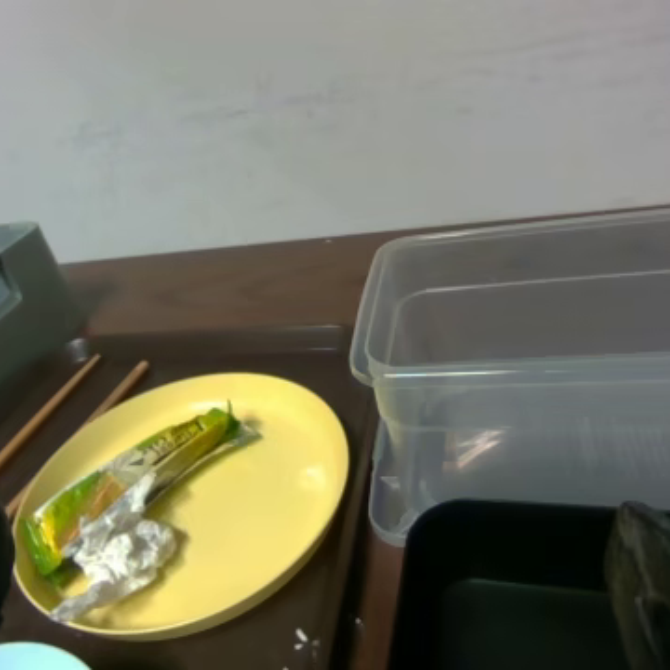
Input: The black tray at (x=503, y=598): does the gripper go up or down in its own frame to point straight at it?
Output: down
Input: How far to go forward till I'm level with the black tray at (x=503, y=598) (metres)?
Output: 0.114 metres
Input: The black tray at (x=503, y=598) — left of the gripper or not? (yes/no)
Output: no
